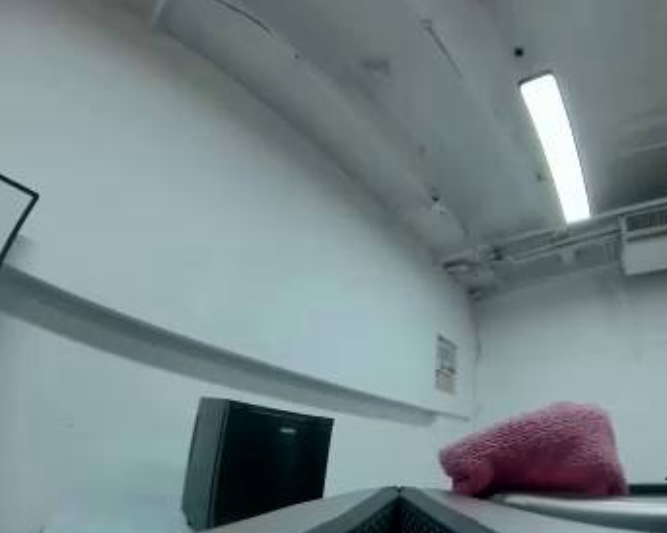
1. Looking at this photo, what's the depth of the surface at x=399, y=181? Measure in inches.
90.0 inches
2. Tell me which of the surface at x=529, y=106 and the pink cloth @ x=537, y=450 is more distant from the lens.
The surface at x=529, y=106
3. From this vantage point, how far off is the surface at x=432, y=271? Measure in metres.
2.734 metres
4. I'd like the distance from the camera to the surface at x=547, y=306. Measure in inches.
101.3 inches
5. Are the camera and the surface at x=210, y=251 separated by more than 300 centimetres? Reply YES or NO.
NO
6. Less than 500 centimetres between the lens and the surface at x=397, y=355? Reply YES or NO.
YES
